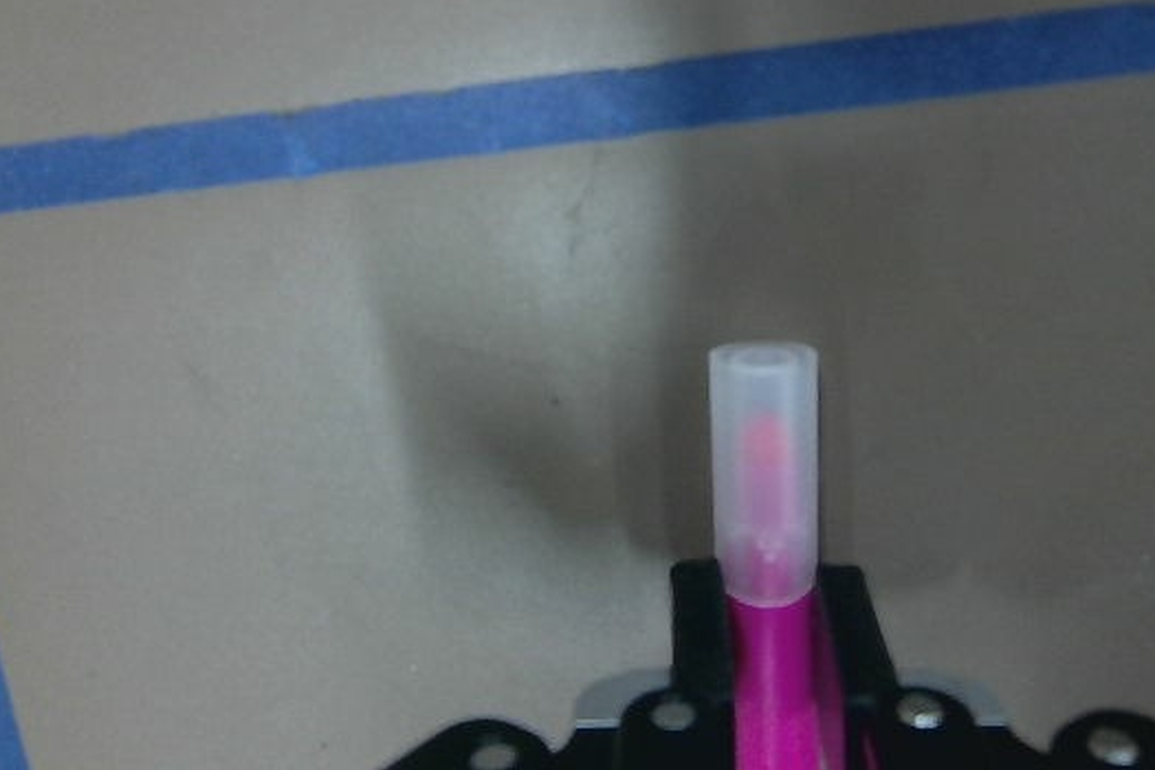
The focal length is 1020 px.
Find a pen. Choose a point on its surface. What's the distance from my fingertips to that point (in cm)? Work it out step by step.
Where the fingertips would meet: pixel (767, 629), depth ≈ 16.0 cm
Pen: pixel (762, 381), depth ≈ 14.6 cm
Ahead = object depth - fingertip depth = 14.6 - 16.0 = -1.4 cm
Right of the fingertips ≈ -0.2 cm
Down from the fingertips ≈ -4.1 cm
Distance = sqrt(ahead^2 + right^2 + down^2) = sqrt((-1.4)^2 + (-0.2)^2 + (-4.1)^2) = 4.3 cm
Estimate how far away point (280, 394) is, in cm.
15.9
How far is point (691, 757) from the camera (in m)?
0.105
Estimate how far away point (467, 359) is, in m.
0.157
